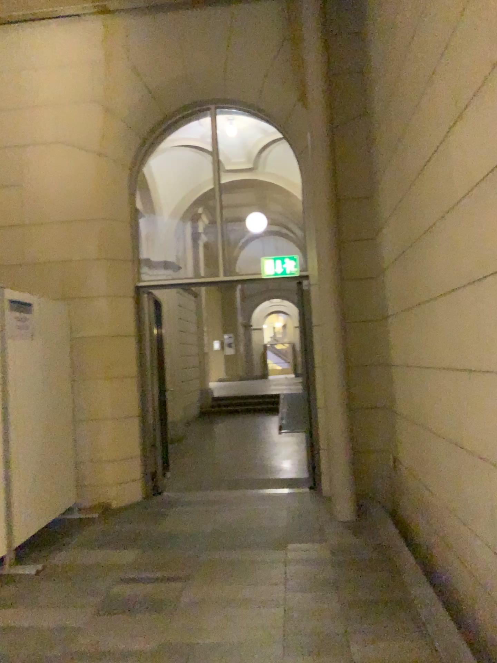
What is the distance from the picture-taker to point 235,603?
306cm

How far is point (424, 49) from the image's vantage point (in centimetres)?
292

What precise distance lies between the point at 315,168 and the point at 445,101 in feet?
6.96

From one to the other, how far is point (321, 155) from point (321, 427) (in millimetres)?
2300

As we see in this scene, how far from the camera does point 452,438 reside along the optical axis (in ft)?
9.15

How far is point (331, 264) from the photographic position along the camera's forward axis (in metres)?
4.64

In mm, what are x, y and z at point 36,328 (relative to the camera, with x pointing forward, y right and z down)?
(4348, -1661, 36)

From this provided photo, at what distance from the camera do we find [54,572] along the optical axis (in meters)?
3.64

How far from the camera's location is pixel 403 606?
292 cm

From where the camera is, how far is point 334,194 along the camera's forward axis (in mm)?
4742

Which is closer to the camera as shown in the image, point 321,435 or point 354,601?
point 354,601

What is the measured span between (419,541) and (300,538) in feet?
2.93

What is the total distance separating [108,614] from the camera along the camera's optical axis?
9.85 feet

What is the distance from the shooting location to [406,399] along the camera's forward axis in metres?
3.81

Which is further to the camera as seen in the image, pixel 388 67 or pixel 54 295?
pixel 54 295

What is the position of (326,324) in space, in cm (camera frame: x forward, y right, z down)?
(457, 65, 0)

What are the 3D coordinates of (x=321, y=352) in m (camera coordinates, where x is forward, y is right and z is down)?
(4.57, 0.61, 0.23)

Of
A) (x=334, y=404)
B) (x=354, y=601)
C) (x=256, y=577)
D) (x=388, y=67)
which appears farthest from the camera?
(x=334, y=404)

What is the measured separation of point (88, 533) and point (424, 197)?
11.8ft

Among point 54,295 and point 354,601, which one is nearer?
point 354,601

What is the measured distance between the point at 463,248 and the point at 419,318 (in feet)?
3.00

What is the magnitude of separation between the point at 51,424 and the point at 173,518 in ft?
4.30

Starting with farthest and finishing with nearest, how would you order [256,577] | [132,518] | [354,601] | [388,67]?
[132,518] > [388,67] > [256,577] > [354,601]
